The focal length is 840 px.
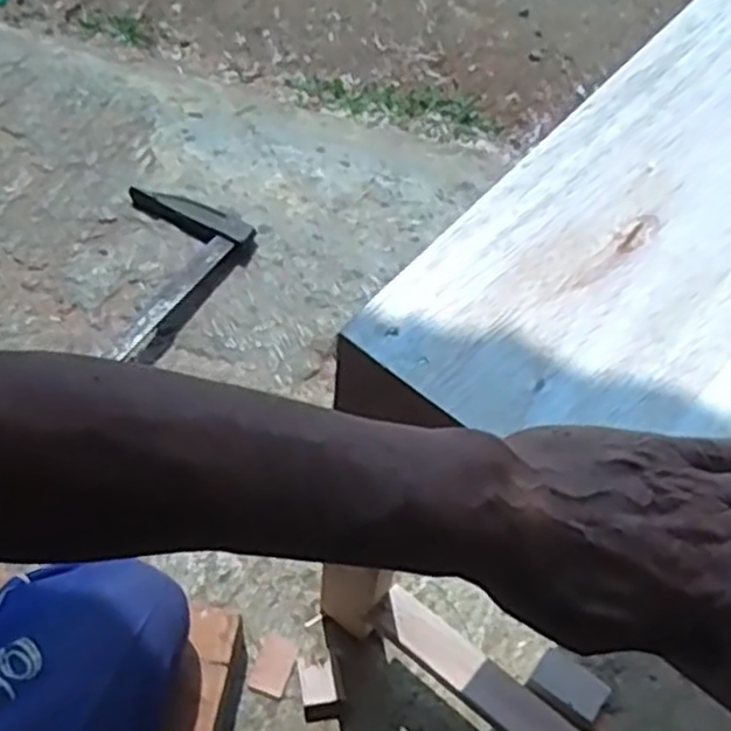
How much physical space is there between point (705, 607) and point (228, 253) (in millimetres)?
780

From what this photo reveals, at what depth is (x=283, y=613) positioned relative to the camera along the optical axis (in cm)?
81.0

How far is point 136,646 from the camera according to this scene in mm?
595

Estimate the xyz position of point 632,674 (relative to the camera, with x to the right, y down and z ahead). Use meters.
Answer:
(0.254, 0.300, 0.805)

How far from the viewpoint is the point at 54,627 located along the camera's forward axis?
580mm

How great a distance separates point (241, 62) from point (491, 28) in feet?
1.399

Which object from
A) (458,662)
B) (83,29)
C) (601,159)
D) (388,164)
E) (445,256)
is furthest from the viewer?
(83,29)

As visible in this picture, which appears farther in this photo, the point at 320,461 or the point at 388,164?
the point at 388,164

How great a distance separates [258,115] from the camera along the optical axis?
3.969 feet

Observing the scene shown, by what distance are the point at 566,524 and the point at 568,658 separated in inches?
20.20

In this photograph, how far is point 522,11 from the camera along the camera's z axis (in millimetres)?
1517

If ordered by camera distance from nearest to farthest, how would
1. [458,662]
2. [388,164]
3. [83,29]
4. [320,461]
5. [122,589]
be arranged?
[320,461] < [122,589] < [458,662] < [388,164] < [83,29]

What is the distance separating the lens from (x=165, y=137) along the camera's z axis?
44.97 inches

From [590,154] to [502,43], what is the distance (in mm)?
1048

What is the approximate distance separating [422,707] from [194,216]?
2.061 ft

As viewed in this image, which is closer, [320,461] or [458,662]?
[320,461]

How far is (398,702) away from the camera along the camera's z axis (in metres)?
0.769

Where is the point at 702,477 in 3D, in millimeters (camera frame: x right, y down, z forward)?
(141, 49, 362)

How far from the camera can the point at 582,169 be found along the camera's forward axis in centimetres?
48.7

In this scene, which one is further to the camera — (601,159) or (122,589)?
(122,589)

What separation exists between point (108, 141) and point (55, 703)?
2.631ft

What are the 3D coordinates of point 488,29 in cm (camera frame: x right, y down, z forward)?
(20.0, -55.8, 147.5)

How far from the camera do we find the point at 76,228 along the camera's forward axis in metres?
1.045
